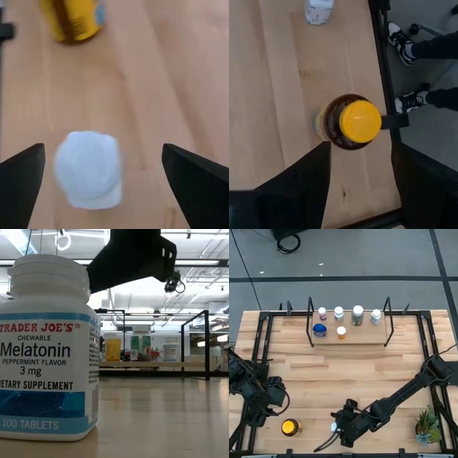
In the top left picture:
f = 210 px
the white cap at x=88, y=168 separation from fingertips	18 millimeters
